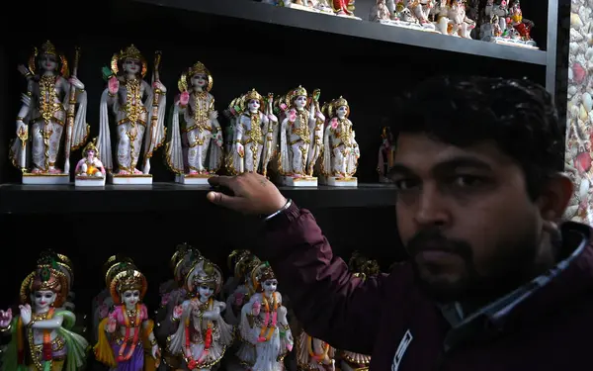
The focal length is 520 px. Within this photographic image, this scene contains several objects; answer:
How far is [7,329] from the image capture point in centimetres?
111

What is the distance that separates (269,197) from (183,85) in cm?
45

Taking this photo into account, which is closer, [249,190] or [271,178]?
[249,190]

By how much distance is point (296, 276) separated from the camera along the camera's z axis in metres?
0.97

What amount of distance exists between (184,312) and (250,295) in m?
0.19

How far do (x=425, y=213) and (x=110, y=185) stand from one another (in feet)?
2.64

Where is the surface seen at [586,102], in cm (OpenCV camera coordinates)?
(100, -29, 179)

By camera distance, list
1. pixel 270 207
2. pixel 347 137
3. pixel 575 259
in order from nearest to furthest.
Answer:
1. pixel 575 259
2. pixel 270 207
3. pixel 347 137

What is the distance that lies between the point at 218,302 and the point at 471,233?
0.86 m

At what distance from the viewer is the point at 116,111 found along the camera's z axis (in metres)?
1.25

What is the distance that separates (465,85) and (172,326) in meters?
0.97

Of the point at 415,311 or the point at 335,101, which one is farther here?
the point at 335,101

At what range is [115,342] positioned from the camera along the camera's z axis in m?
1.19

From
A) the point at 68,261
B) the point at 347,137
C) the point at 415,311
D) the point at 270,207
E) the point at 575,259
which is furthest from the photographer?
the point at 347,137

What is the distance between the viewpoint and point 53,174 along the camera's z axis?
116 cm

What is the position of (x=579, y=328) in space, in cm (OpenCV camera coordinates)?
(31, 16, 56)

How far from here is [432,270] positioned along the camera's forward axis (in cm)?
62

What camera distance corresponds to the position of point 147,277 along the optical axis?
144 cm

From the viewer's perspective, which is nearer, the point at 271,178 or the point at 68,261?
the point at 68,261

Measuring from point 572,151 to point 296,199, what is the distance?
109 cm

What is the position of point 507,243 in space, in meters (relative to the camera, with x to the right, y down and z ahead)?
(0.24, 0.07, 0.59)

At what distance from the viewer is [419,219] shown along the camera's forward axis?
2.01ft

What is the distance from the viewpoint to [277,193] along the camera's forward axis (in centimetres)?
103
